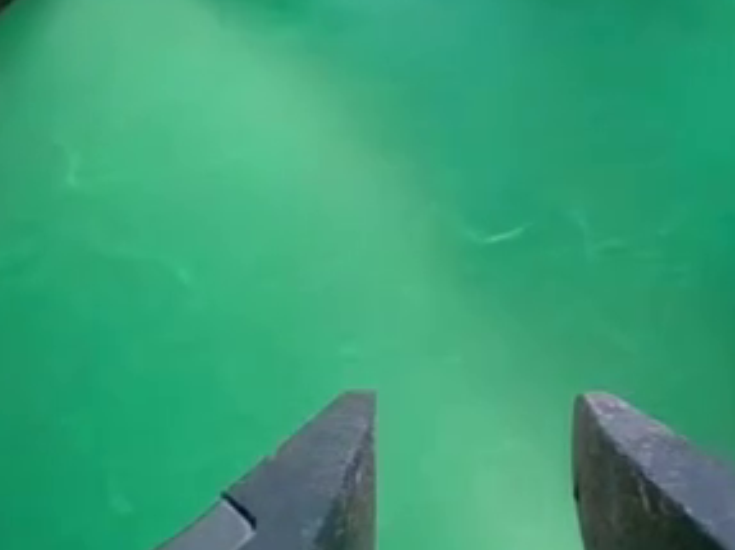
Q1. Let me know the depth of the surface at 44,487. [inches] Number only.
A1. 17.1

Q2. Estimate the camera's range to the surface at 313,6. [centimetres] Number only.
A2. 45.4

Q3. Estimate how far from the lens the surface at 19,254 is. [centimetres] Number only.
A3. 48.8

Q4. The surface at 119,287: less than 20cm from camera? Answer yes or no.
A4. No.

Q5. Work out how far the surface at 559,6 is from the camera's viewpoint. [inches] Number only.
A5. 15.6

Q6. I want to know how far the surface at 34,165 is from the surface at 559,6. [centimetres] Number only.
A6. 31.1

